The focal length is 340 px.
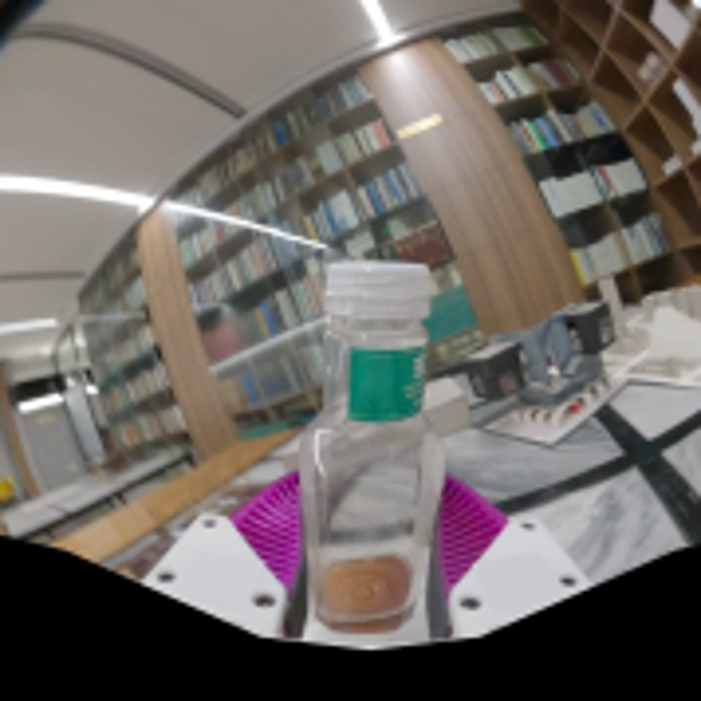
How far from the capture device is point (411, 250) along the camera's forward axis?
2.263 m

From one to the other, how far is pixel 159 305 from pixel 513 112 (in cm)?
375.4

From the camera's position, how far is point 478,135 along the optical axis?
1.948m

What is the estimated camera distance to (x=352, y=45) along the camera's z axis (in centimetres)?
202.1

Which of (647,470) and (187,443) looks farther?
(187,443)

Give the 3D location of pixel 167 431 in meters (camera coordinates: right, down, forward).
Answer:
(-2.133, 0.946, 3.517)

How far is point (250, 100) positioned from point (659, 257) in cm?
377.2

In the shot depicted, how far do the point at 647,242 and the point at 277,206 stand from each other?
2.878 m

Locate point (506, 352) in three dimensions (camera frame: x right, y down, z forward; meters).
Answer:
(0.320, 0.006, 0.662)

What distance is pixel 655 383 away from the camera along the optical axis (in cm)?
49.4

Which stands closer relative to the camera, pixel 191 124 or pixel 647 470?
pixel 647 470

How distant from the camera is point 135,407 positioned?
12.172 ft

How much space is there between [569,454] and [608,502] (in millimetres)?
172

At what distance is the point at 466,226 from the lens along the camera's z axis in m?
2.094

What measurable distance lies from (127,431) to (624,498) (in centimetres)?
505.4

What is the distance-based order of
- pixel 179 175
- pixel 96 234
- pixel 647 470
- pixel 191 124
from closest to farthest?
1. pixel 647 470
2. pixel 191 124
3. pixel 179 175
4. pixel 96 234

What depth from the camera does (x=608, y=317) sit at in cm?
56.7

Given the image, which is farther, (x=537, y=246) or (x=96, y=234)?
(x=96, y=234)

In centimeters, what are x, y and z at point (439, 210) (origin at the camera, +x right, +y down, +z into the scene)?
(59.1, -94.4, 214.1)

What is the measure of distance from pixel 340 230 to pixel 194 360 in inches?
73.89

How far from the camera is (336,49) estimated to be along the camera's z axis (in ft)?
6.679

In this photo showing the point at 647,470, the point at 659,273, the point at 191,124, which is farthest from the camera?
the point at 191,124

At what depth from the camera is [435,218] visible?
2.169m
